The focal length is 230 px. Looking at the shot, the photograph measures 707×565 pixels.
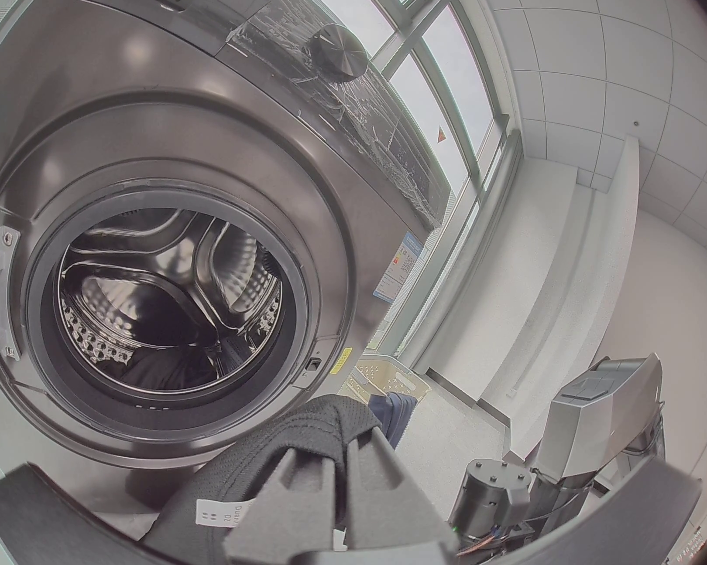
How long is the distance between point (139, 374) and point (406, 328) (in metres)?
1.99

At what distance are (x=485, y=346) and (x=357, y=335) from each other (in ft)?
7.00

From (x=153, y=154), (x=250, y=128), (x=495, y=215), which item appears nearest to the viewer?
(x=153, y=154)

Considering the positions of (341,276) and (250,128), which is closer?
(250,128)

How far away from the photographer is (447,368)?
215.4 centimetres

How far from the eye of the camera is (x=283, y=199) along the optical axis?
205mm

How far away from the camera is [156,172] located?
0.410ft

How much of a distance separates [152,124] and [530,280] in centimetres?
256.1

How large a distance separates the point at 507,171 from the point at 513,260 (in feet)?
3.07

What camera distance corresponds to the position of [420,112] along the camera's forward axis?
123.1 cm

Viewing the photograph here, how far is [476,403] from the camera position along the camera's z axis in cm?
210.2

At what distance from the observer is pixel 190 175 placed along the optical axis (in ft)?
0.47

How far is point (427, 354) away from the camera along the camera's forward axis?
7.053 feet

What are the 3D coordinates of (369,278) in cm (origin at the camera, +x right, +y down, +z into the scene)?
(2.2, -0.6, 31.9)

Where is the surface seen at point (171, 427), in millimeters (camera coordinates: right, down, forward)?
(-239, 195, 212)

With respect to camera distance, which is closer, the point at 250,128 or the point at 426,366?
the point at 250,128

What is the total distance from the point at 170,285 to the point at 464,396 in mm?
2466

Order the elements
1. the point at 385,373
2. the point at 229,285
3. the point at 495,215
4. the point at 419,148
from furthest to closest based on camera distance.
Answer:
the point at 495,215, the point at 385,373, the point at 229,285, the point at 419,148

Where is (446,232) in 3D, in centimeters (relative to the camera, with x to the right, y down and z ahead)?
(85.7, -46.1, 198.7)

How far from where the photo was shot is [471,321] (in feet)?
6.92

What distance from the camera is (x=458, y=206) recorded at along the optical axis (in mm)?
1964

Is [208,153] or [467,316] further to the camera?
[467,316]

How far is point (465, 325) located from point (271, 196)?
2337mm
